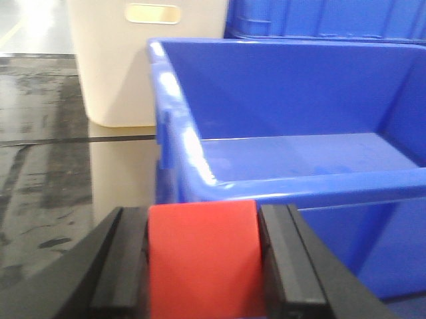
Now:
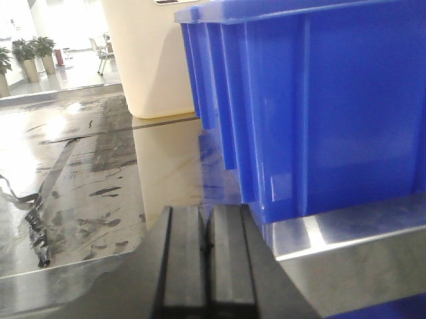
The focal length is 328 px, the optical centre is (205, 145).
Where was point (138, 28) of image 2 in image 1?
[107, 42]
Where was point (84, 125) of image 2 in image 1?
[38, 122]
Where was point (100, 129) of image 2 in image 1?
[54, 133]
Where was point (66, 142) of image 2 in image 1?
[16, 150]
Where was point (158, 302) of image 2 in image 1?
on the gripper
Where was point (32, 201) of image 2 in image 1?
out of view
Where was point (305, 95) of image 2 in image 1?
hidden
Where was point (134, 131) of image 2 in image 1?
[91, 146]
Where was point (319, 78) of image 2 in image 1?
hidden
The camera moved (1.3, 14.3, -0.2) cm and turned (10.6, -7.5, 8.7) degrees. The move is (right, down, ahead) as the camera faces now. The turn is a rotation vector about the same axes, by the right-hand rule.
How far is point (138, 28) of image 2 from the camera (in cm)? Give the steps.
In image 1: (107, 42)
Lens distortion: small
With the camera's turn undone = (107, 42) rotated by (-10.6, 7.5, -8.7) degrees = (146, 119)
Shift in y = 119 - 28 = 91 px
Pixels from centre = 119 - 145 = -26 px
Depth = (focal length * move down - pixels from centre * move ahead) / shift = (328 * 14.3 - (-26) * (-0.2)) / 91 = (4690.4 - 5.2) / 91 = 4685.2 / 91 = 51.5 cm
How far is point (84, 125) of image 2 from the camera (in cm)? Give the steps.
In image 1: (38, 122)
Lens distortion: small
With the camera's turn undone = (38, 122) rotated by (-10.6, 7.5, -8.7) degrees = (90, 204)
Shift in y = 204 - 125 = 79 px
Pixels from centre = 204 - 145 = 59 px
Depth = (focal length * move down - pixels from centre * move ahead) / shift = (328 * 14.3 - 59 * (-0.2)) / 79 = (4690.4 - (-11.8)) / 79 = 4702.2 / 79 = 59.5 cm
